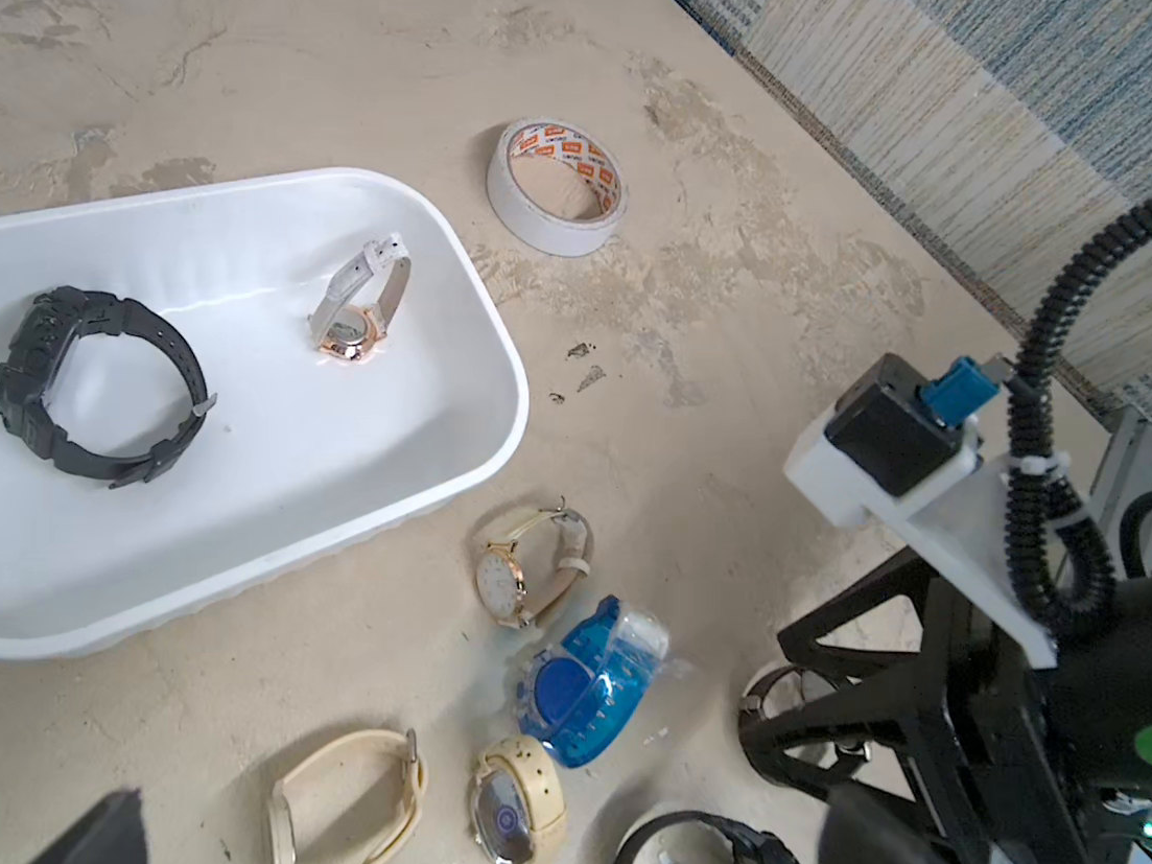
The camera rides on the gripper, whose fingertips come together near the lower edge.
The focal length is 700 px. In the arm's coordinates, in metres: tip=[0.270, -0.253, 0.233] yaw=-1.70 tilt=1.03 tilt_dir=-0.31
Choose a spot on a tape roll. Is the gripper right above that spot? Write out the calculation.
Tape roll: at (538, 138)
Going straight down, the gripper lands at: (329, 846)
Error right in the picture ≈ 0.091 m
Error up in the picture ≈ 0.382 m
Picture right, in the arm's axes = (cos(yaw), sin(yaw)) = (cos(-1.70), sin(-1.70)) = (-0.129, -0.992)
Picture up, in the arm's axes = (-sin(yaw), cos(yaw)) = (0.992, -0.129)
Move = error right · picture right + error up · picture up = 0.091 · (-0.129, -0.992) + 0.382 · (0.992, -0.129) = (0.367, -0.140) m
New position = tip + move = (0.270, -0.253) + (0.367, -0.140) = (0.637, -0.393) m
Distance to move = √(0.367² + (-0.140)²) = 0.393 m
Lined up (within 0.02 m)? 0.393 ≥ 0.02, so no
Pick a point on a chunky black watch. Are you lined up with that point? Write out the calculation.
Chunky black watch: at (72, 312)
Going straight down, the gripper lands at: (329, 846)
Error right in the picture ≈ -0.128 m
Error up in the picture ≈ 0.175 m
Picture right, in the arm's axes = (cos(yaw), sin(yaw)) = (cos(-1.70), sin(-1.70)) = (-0.129, -0.992)
Picture up, in the arm's axes = (-sin(yaw), cos(yaw)) = (0.992, -0.129)
Move = error right · picture right + error up · picture up = -0.128 · (-0.129, -0.992) + 0.175 · (0.992, -0.129) = (0.190, 0.104) m
New position = tip + move = (0.270, -0.253) + (0.190, 0.104) = (0.460, -0.149) m
Distance to move = √(0.190² + 0.104²) = 0.217 m
Lined up (within 0.02 m)? 0.217 ≥ 0.02, so no
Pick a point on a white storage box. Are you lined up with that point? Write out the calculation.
White storage box: at (29, 560)
Going straight down, the gripper lands at: (329, 846)
Error right in the picture ≈ -0.129 m
Error up in the picture ≈ 0.092 m
Picture right, in the arm's axes = (cos(yaw), sin(yaw)) = (cos(-1.70), sin(-1.70)) = (-0.129, -0.992)
Picture up, in the arm's axes = (-sin(yaw), cos(yaw)) = (0.992, -0.129)
Move = error right · picture right + error up · picture up = -0.129 · (-0.129, -0.992) + 0.092 · (0.992, -0.129) = (0.108, 0.116) m
New position = tip + move = (0.270, -0.253) + (0.108, 0.116) = (0.378, -0.137) m
Distance to move = √(0.108² + 0.116²) = 0.158 m
Lined up (within 0.02 m)? 0.158 ≥ 0.02, so no
